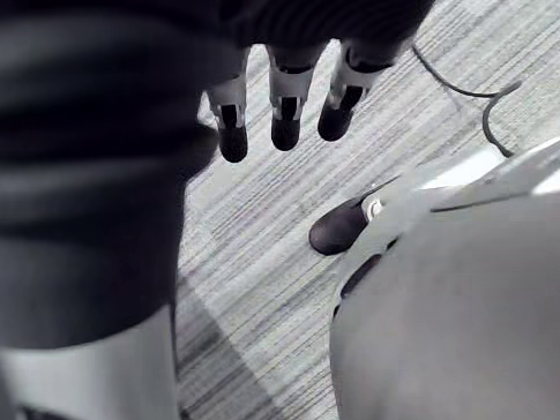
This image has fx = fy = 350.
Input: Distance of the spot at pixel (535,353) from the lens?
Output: Somewhere near 10.4 cm.
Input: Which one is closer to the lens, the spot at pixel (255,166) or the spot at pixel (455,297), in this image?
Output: Looks like the spot at pixel (455,297).
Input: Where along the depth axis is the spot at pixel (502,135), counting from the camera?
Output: The camera is 59.5 cm from the spot at pixel (502,135).
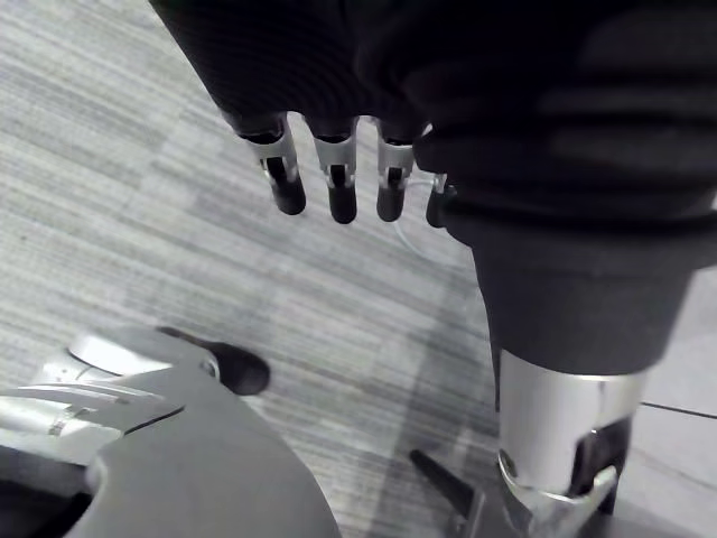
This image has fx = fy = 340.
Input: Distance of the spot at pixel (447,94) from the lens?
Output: Somewhere near 5.3 cm.
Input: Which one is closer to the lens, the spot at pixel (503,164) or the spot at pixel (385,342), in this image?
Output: Looks like the spot at pixel (503,164).
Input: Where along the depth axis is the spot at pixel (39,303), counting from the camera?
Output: The camera is 49.4 cm from the spot at pixel (39,303).
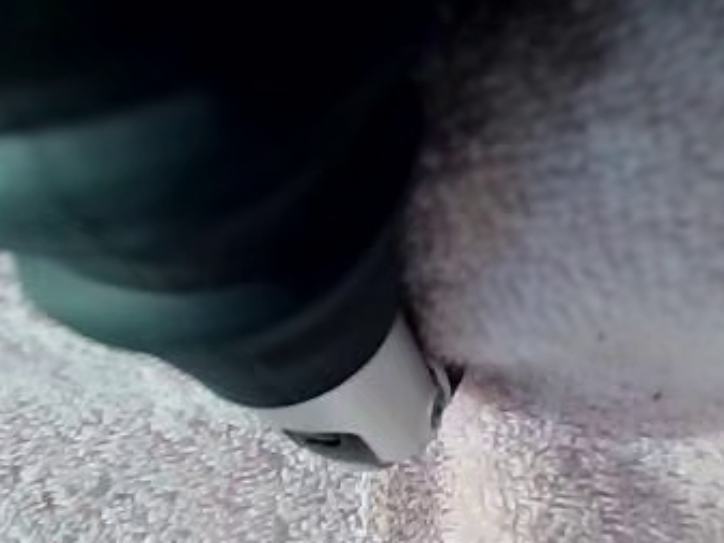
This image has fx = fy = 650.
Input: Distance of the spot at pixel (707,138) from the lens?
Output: Somewhere near 9.5 cm.
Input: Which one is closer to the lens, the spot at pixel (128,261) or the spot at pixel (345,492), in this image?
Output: Looks like the spot at pixel (128,261).
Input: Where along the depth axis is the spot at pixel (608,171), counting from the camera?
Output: The camera is 10.1 cm from the spot at pixel (608,171).
